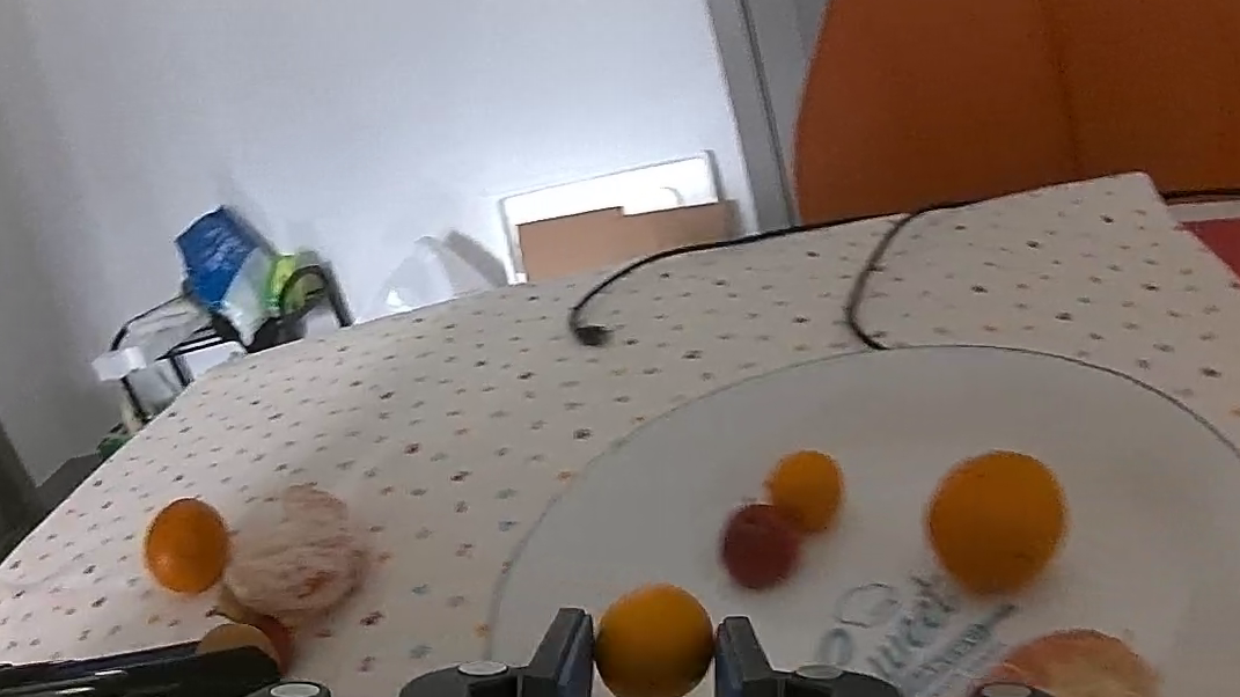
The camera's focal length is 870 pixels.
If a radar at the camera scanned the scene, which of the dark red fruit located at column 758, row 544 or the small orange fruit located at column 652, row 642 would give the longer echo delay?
the dark red fruit
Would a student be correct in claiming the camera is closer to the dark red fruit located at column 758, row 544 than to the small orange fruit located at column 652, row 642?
no
